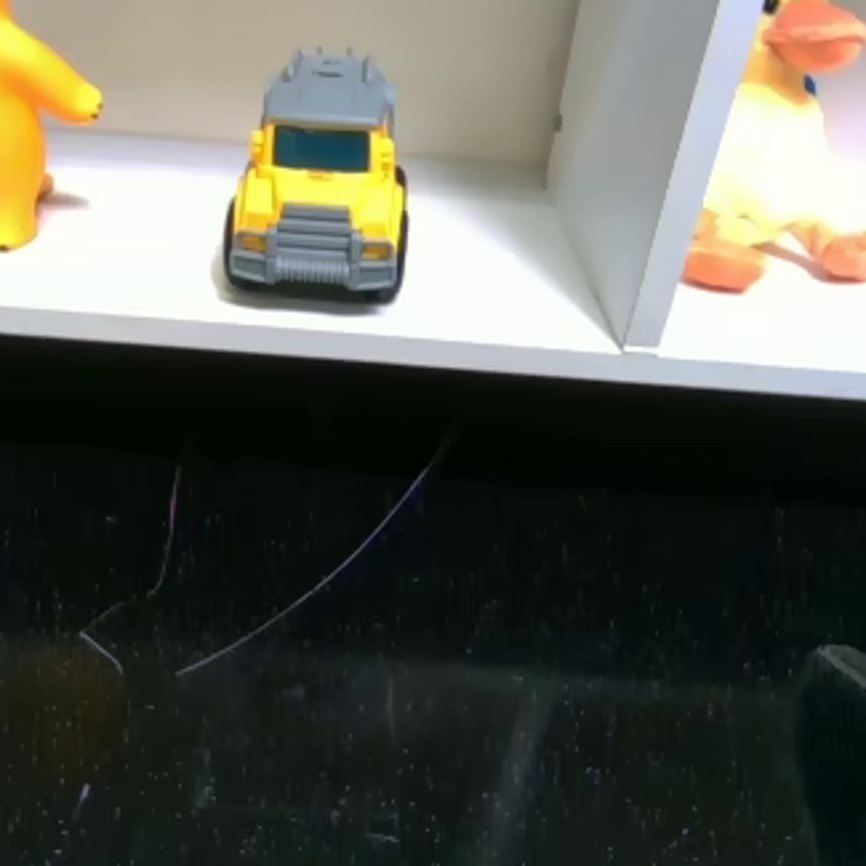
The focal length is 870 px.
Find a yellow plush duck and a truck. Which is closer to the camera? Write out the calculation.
Yellow plush duck: at (766, 195), depth ≈ 33.2 cm
Truck: at (318, 219), depth ≈ 28.0 cm
Compare the depths: 28.0 < 33.2
Closer: truck
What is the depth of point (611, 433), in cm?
41.8
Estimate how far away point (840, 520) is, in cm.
37.2
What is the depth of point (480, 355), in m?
0.293
